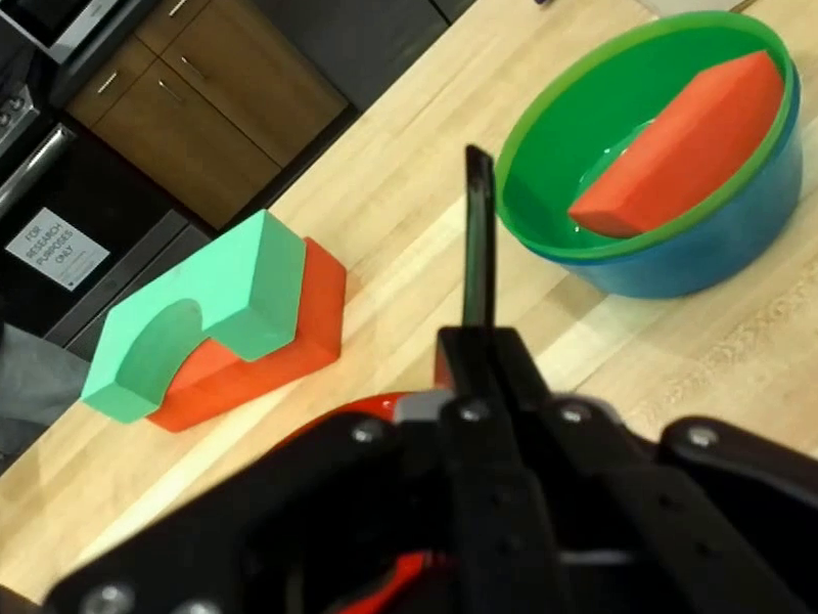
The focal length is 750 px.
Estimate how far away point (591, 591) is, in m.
0.086
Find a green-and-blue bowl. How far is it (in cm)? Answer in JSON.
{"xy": [676, 265], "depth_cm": 28.0}
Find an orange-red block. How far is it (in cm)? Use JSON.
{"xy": [684, 148], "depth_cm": 26.8}
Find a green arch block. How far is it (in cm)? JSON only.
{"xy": [206, 306], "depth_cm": 41.7}
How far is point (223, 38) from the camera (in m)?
2.473
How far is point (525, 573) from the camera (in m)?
0.082
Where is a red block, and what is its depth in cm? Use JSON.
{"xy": [316, 316], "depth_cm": 43.3}
